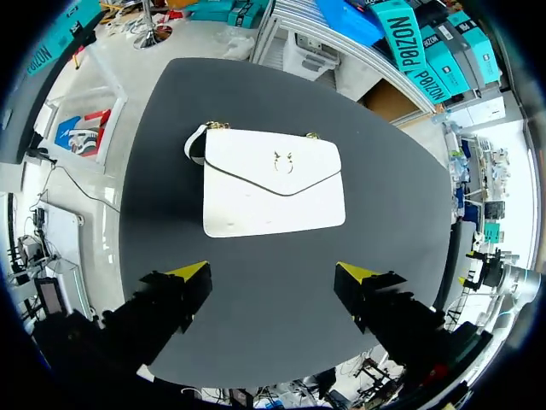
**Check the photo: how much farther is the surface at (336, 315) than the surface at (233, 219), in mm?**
119

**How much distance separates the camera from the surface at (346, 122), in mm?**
345

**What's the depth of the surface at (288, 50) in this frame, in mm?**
854

